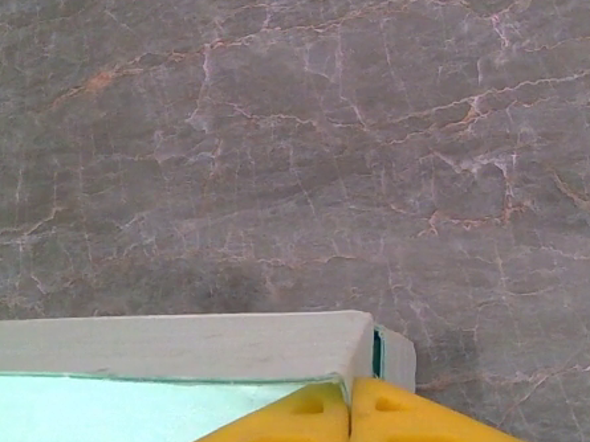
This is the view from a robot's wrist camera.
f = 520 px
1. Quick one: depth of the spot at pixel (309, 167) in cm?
about 24.1 centimetres
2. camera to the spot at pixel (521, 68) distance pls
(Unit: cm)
about 22.5 centimetres
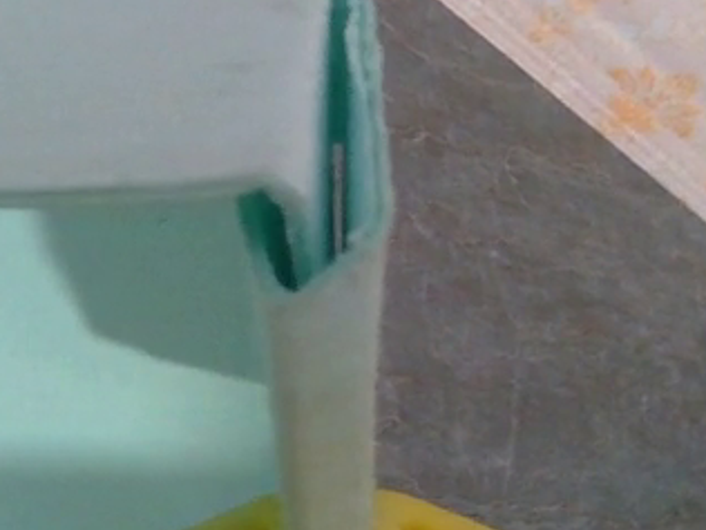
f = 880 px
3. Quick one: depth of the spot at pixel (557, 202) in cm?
about 45.4 centimetres
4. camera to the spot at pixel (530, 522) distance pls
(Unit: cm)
about 37.6 centimetres
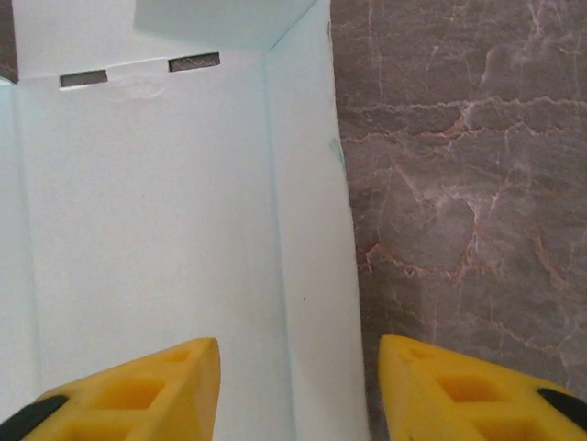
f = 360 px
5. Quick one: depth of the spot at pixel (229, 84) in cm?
about 13.1 centimetres
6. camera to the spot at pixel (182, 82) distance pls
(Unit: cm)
about 13.3 centimetres
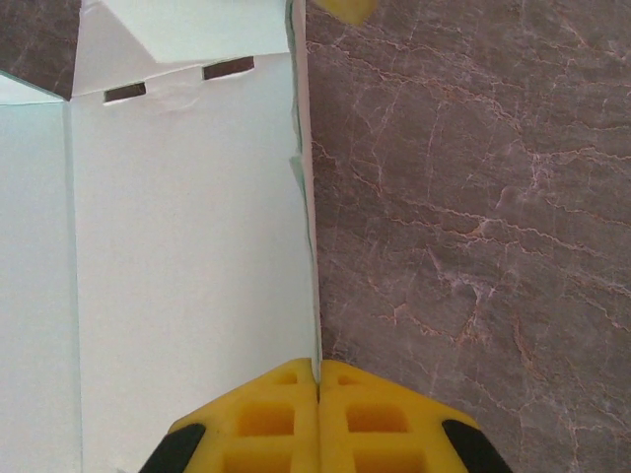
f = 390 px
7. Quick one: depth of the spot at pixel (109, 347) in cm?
about 15.8 centimetres
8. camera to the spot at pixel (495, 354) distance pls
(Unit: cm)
about 17.1 centimetres
